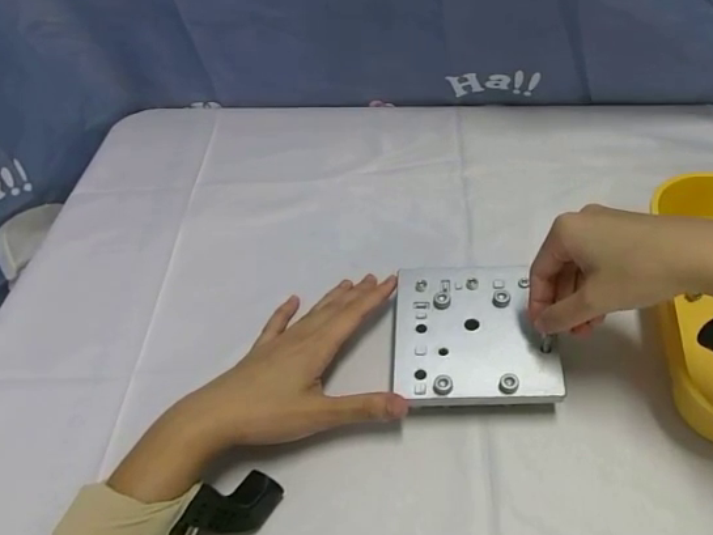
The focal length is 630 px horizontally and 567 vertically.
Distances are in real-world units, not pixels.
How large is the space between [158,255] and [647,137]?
49.9 cm

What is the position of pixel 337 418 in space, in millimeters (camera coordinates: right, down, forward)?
(-11, 110, 435)

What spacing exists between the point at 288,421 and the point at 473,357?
133 millimetres

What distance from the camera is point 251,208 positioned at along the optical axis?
2.033 ft

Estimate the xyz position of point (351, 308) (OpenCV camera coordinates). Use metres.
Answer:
(-0.003, 0.034, 0.489)

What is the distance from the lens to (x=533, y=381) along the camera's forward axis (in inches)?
16.82

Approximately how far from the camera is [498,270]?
19.34 inches

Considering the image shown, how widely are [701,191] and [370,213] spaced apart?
294mm

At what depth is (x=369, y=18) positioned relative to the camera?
57.6cm

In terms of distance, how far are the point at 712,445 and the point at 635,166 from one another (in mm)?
296

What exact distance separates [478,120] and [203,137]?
299 millimetres

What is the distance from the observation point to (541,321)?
42.1 centimetres

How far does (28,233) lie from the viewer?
0.683 m

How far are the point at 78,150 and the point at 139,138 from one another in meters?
0.068

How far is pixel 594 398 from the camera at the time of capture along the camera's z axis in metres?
0.456

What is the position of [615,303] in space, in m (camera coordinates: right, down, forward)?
(0.153, 0.024, 0.359)

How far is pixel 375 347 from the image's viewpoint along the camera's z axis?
50.1 cm

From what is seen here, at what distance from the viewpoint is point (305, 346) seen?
17.97 inches
